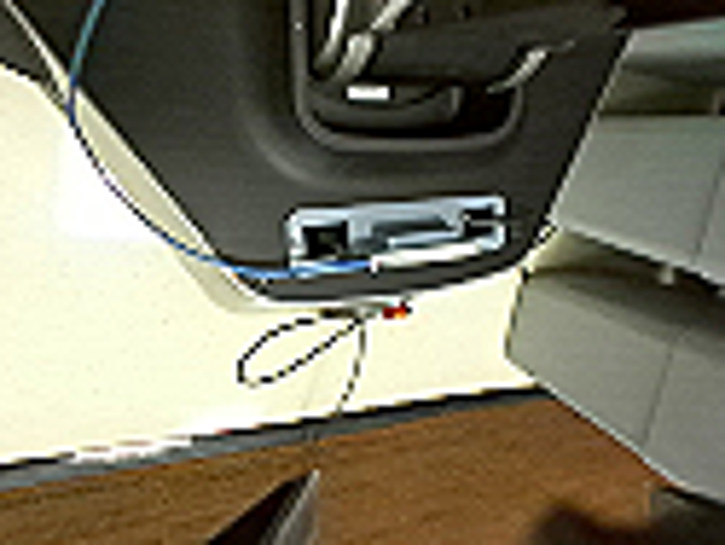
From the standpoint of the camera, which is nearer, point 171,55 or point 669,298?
point 171,55

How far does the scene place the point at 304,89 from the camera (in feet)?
1.275

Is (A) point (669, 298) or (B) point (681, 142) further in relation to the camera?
(A) point (669, 298)

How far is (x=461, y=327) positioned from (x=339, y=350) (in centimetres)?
25.6

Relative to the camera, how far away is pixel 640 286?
98.8 centimetres

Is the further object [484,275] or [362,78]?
[484,275]

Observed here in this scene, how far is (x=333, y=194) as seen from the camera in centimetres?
44.6

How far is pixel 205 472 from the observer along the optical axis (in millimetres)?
860

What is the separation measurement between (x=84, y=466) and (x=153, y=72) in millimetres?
655

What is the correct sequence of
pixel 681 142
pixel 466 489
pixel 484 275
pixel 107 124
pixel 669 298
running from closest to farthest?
pixel 107 124 → pixel 484 275 → pixel 681 142 → pixel 669 298 → pixel 466 489

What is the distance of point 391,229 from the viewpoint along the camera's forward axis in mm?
476

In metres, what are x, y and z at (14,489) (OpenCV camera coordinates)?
(-0.486, 0.305, 0.761)

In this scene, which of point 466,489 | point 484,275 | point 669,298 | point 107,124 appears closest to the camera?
point 107,124

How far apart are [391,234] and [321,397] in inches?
20.39

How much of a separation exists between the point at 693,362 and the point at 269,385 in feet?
2.118

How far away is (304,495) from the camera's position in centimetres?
12.0

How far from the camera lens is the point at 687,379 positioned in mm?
734

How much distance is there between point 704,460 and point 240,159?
724mm

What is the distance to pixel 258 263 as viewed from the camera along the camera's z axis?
0.432 metres

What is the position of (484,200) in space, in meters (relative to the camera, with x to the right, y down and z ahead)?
(0.122, -0.073, 0.521)

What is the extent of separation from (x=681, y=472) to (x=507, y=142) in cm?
56.1

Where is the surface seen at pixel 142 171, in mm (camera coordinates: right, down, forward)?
(-162, -75, 398)

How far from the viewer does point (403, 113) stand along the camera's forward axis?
0.515 meters
